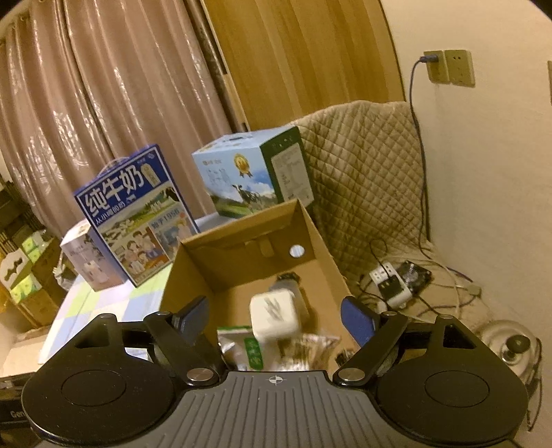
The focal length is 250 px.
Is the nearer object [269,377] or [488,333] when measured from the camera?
[269,377]

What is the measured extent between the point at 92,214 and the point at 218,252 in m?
0.31

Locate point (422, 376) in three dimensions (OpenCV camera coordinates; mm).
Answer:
(38, 35, 51)

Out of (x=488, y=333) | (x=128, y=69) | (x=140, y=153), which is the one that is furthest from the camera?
(x=128, y=69)

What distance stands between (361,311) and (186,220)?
56.8 cm

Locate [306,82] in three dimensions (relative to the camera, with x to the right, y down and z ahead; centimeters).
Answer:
(8.4, -42.2, 60.3)

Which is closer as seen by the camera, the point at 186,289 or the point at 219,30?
the point at 186,289

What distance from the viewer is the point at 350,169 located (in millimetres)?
681

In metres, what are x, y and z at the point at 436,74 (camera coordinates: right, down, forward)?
(0.411, -0.419, 0.462)

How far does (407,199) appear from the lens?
74.0 cm

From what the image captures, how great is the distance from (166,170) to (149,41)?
118.0 centimetres

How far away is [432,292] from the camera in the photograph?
65.4 cm

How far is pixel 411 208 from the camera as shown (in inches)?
29.69

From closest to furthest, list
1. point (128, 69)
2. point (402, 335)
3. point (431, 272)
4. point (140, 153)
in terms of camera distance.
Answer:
point (402, 335), point (140, 153), point (431, 272), point (128, 69)

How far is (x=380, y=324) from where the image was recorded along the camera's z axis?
91 millimetres

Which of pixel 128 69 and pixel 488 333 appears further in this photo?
pixel 128 69

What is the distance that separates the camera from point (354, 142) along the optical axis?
0.66 m

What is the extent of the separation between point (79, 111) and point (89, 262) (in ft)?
4.11

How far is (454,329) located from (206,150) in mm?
644

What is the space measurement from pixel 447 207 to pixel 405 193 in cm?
14.6

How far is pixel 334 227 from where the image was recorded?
0.74m

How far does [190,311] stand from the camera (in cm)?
10.8

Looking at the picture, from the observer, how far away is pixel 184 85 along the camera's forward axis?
1.21 metres
